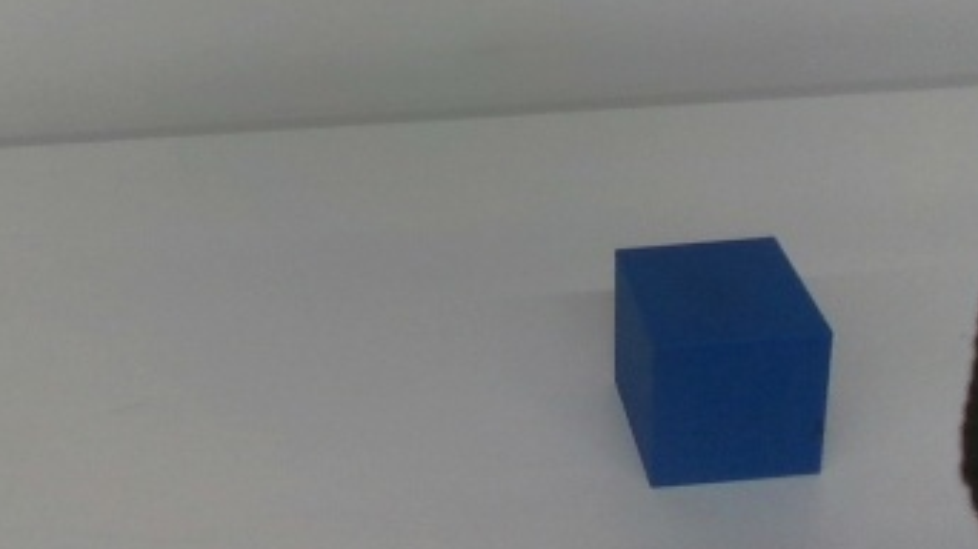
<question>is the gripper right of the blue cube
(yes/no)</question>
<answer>No.</answer>
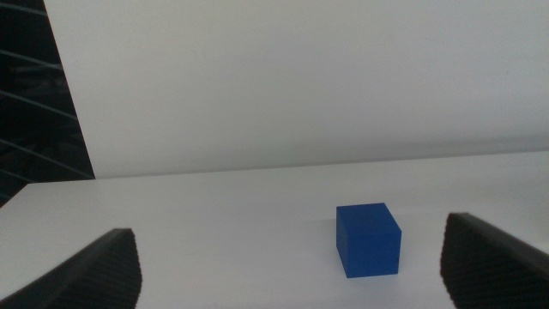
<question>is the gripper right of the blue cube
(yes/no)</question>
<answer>No.</answer>
